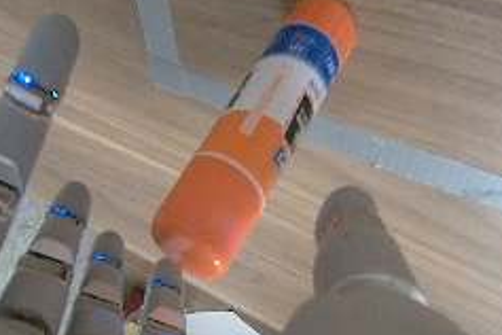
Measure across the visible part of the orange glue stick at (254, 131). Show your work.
Actual span ≈ 2.3 cm
Endpoints: (223, 112), (290, 153)
Apparent span = √((290 - 223)² + (153 - 112)²) = 79 px
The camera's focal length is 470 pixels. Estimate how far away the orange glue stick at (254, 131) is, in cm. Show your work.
Depth = focal length · actual span / apparent span = 470 · 2.3 / 79 = 13.7 cm
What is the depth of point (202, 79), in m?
0.237
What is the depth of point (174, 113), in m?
0.272
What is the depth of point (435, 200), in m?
0.213
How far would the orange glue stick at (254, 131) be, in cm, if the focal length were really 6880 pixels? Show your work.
Depth = focal length · actual span / apparent span = 6880 · 2.3 / 79 = 200.3 cm
